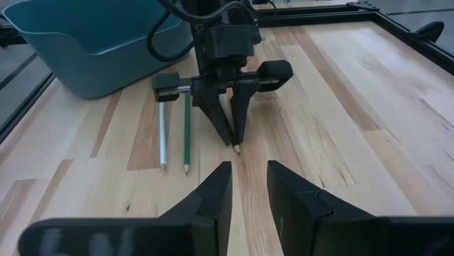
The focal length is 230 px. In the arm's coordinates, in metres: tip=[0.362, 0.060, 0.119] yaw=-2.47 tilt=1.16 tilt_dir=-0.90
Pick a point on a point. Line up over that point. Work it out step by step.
Point: at (236, 148)
Where the gripper would land: below the picture
Gap right in the picture: about 0.001 m
Gap up in the picture: about 0.132 m
Picture right, in the arm's axes = (cos(yaw), sin(yaw)) = (cos(-2.47), sin(-2.47)) = (-0.783, -0.622)
Picture up, in the arm's axes = (-sin(yaw), cos(yaw)) = (0.622, -0.783)
Move = gap right * picture right + gap up * picture up = 0.001 * (-0.783, -0.622) + 0.132 * (0.622, -0.783) = (0.081, -0.104) m
Target = tip + move = (0.362, 0.060) + (0.081, -0.104) = (0.443, -0.044) m
Distance to move = sqrt(0.081^2 + (-0.104)^2) = 0.132 m
Lined up already (within 0.02 m)? 0.132 >= 0.02, so no
